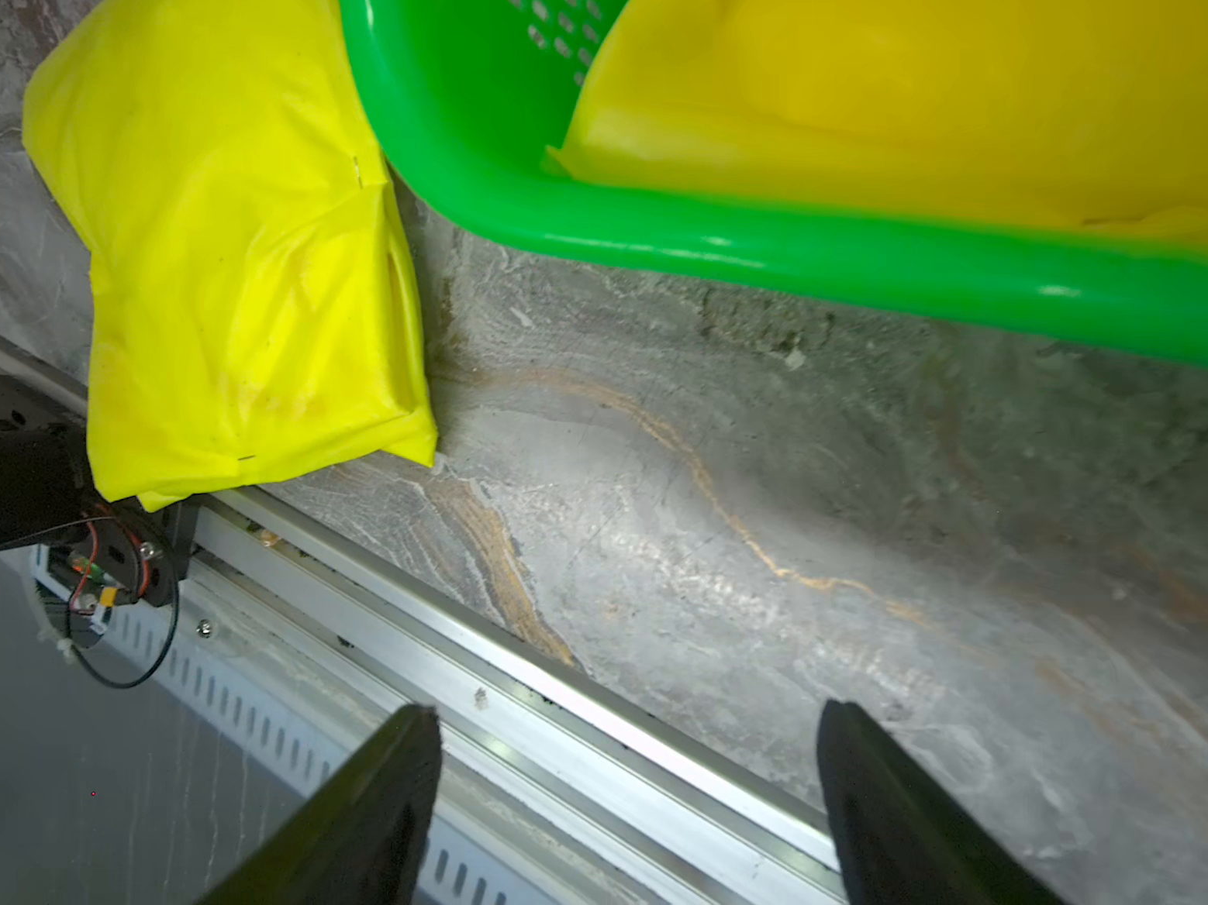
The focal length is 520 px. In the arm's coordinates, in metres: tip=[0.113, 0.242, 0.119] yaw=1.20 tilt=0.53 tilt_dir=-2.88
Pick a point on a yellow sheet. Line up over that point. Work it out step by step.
Yellow sheet: pixel (200, 141)
Spot straight below the gripper: (738, 566)
Error right in the image ≈ -0.220 m
Error up in the image ≈ 0.160 m
Image right, in the arm's axes = (cos(yaw), sin(yaw)) = (cos(1.20), sin(1.20)) = (0.362, 0.932)
Image up, in the arm's axes = (-sin(yaw), cos(yaw)) = (-0.932, 0.362)
Move = error right · image right + error up · image up = -0.220 · (0.362, 0.932) + 0.160 · (-0.932, 0.362) = (-0.229, -0.147) m
Target = tip + move = (0.113, 0.242) + (-0.229, -0.147) = (-0.116, 0.095) m
Length of the move = √((-0.229)² + (-0.147)²) = 0.272 m
Lined up before the move (within 0.02 m)? 0.272 ≥ 0.02, so no
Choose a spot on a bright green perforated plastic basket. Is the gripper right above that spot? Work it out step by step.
Bright green perforated plastic basket: pixel (469, 50)
Spot straight below the gripper: (738, 566)
Error right in the image ≈ -0.062 m
Error up in the image ≈ 0.145 m
Image right, in the arm's axes = (cos(yaw), sin(yaw)) = (cos(1.20), sin(1.20)) = (0.362, 0.932)
Image up, in the arm's axes = (-sin(yaw), cos(yaw)) = (-0.932, 0.362)
Move = error right · image right + error up · image up = -0.062 · (0.362, 0.932) + 0.145 · (-0.932, 0.362) = (-0.158, -0.005) m
Target = tip + move = (0.113, 0.242) + (-0.158, -0.005) = (-0.045, 0.237) m
Length of the move = √((-0.158)² + (-0.005)²) = 0.158 m
Lined up (within 0.02 m)? 0.158 ≥ 0.02, so no
